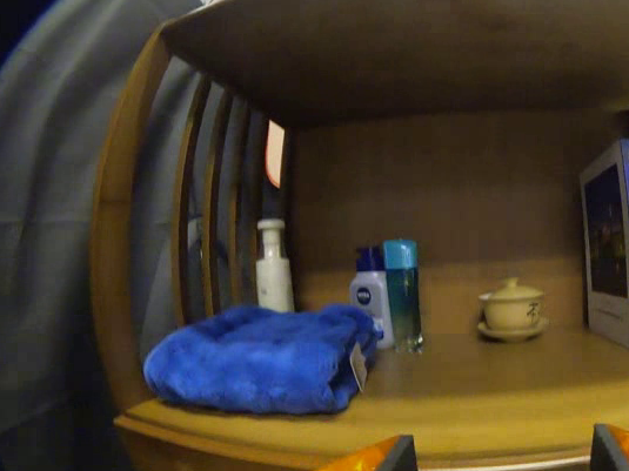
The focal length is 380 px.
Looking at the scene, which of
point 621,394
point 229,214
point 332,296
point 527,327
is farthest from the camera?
point 332,296

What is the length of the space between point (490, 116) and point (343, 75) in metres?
0.244

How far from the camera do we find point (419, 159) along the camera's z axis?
55.2 centimetres

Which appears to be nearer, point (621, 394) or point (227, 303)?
point (621, 394)

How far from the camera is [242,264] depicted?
472mm

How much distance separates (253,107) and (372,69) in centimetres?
17.6

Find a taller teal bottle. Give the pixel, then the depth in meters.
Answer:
(402, 295), 0.429 meters

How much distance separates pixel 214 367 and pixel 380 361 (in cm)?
19.0

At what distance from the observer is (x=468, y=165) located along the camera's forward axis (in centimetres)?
52.1

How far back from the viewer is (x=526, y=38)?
31.5cm

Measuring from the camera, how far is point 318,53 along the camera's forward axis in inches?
15.51

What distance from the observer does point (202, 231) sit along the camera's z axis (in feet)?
1.354

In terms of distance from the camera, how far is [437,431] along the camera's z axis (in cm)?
18.9

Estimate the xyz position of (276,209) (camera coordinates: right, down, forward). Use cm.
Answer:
(-5.8, -4.3, 57.3)

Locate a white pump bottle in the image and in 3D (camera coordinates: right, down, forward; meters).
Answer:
(274, 266), at (-0.052, 0.041, 0.486)

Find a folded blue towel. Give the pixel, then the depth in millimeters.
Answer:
[259, 358], 261 millimeters

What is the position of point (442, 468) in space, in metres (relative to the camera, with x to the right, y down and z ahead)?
(0.049, 0.127, 0.145)

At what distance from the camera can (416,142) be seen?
0.558 meters

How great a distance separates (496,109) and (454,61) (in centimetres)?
16.5

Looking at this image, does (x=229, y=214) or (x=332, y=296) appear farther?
(x=332, y=296)

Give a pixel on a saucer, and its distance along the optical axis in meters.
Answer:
(512, 336), 0.380 meters
